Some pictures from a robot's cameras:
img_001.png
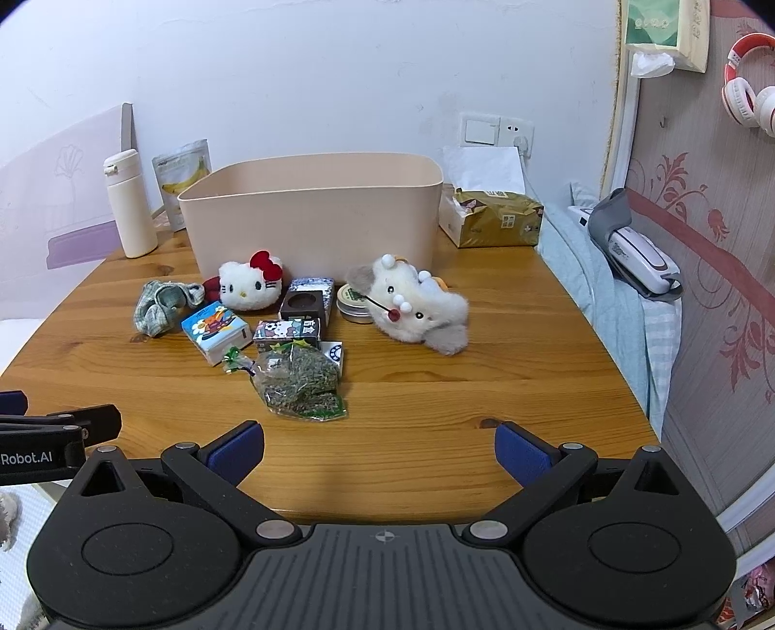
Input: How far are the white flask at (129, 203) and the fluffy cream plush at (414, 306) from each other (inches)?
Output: 19.0
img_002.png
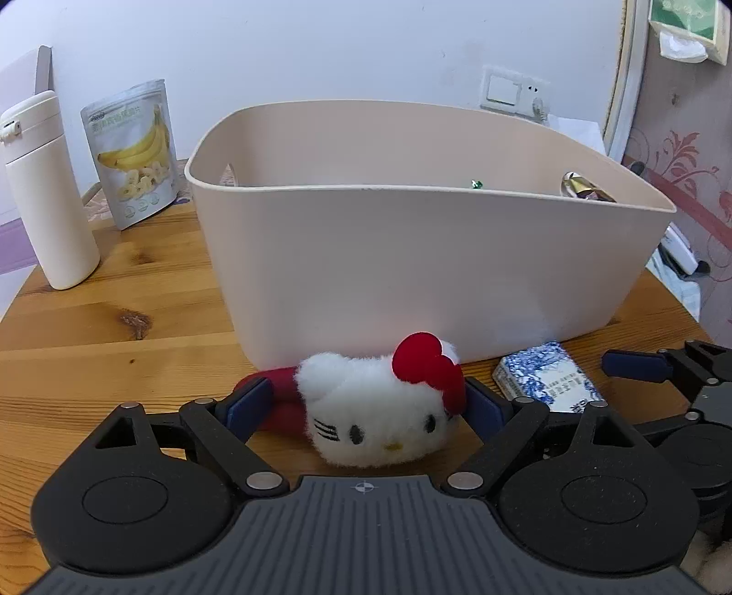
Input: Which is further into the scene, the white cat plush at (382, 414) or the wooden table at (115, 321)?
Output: wooden table
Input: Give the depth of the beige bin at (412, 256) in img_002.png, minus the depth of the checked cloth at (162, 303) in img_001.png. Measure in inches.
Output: -7.8
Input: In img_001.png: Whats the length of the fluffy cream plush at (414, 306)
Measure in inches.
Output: 4.7
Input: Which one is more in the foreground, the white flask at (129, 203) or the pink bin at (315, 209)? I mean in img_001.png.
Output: pink bin
